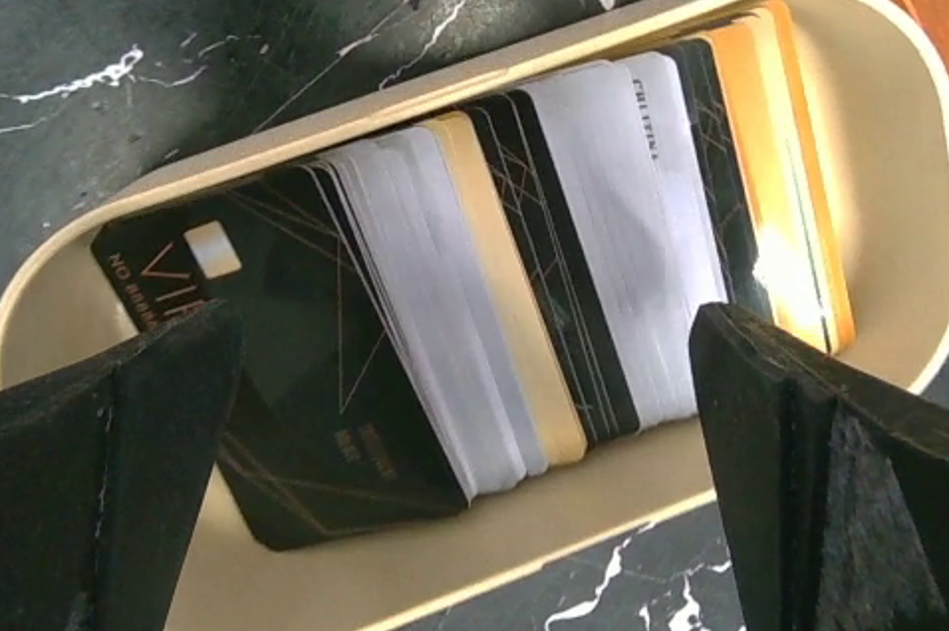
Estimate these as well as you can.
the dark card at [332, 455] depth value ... 17 cm
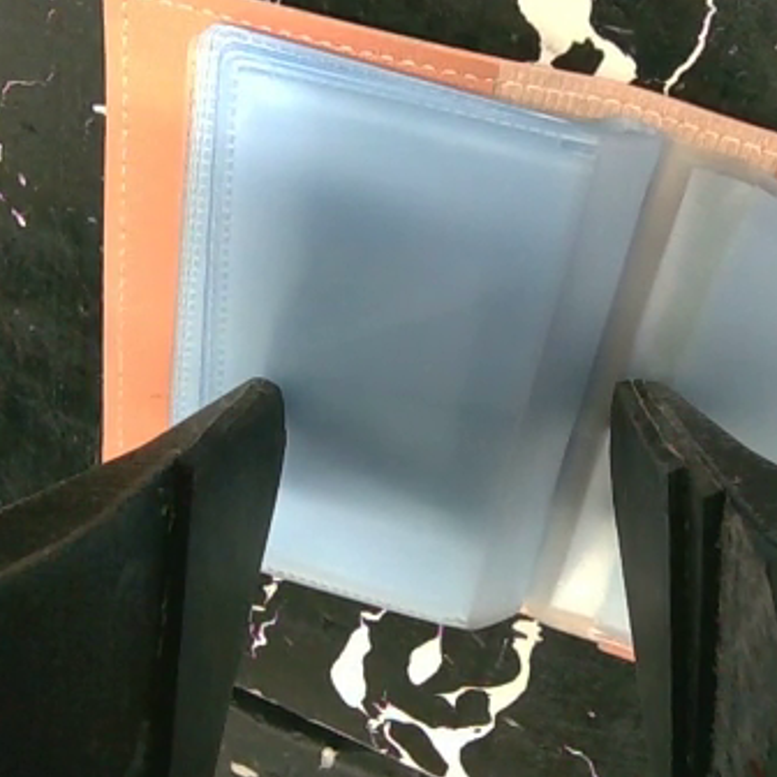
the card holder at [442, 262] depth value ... 13 cm
